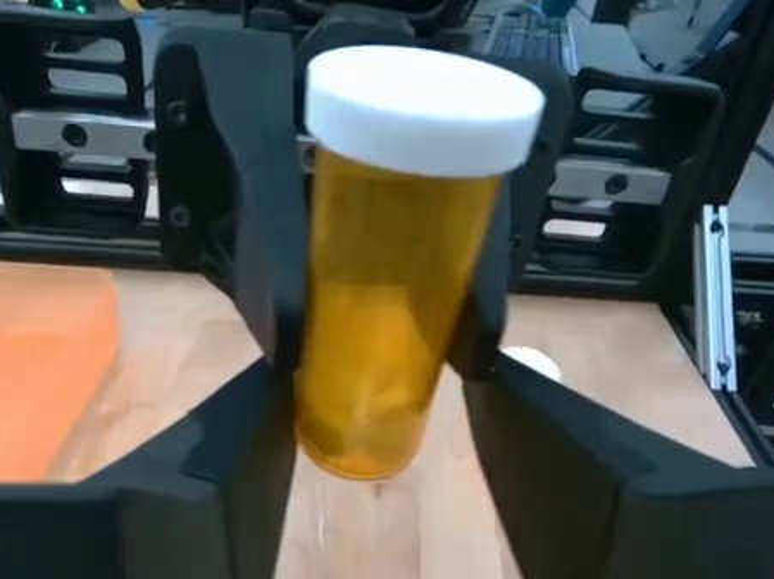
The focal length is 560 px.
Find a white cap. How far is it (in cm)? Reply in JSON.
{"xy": [423, 112], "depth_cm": 5.3}
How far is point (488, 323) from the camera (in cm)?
7.1
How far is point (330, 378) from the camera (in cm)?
7.7
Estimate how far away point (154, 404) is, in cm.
41.6
